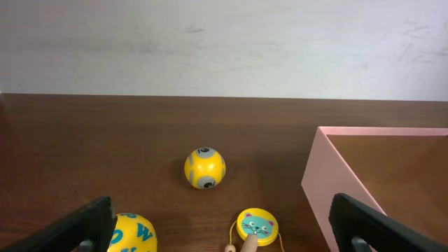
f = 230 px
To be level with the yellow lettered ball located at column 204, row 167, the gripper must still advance 18 centimetres.
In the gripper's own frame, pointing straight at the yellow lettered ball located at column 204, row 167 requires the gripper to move down.
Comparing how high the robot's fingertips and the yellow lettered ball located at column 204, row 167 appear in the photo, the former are lower.
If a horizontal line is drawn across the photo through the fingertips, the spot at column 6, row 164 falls above it.
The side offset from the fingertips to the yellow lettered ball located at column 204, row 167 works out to 3 centimetres left.
